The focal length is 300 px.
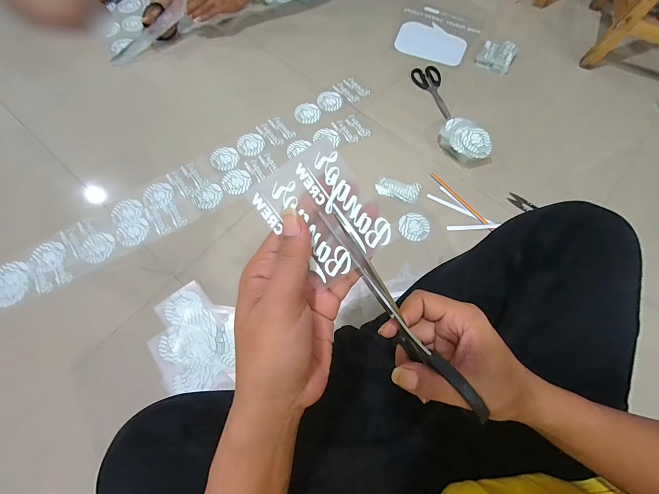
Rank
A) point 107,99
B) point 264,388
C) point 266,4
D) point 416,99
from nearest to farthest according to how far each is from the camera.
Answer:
point 264,388 → point 416,99 → point 266,4 → point 107,99

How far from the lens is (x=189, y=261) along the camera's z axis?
0.63 metres

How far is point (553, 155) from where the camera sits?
0.74 meters

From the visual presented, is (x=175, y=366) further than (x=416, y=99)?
No

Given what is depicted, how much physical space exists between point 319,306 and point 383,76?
2.645ft

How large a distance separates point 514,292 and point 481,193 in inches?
15.32

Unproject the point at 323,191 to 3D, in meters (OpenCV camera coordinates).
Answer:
(-0.005, -0.041, 0.220)

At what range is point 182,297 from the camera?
600 mm

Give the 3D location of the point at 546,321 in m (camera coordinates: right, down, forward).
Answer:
(0.273, 0.093, 0.378)

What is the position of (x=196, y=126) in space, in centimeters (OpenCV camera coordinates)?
(-42.6, -38.5, 96.0)

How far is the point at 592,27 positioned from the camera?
92.7 cm

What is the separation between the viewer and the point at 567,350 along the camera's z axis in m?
0.37

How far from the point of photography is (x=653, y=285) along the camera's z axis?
2.085 ft

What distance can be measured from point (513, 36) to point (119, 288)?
1.31 m

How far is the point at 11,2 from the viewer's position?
2.981 feet

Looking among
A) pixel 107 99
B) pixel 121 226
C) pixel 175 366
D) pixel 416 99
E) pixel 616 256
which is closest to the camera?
pixel 616 256

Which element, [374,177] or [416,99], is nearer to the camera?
[374,177]

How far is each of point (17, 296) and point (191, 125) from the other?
2.069 feet

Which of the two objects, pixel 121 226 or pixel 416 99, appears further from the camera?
pixel 416 99

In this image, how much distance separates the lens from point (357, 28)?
86.5 cm

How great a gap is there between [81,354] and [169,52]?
31.90 inches

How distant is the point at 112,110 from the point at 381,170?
108.5 centimetres

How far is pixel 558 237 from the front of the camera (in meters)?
0.36
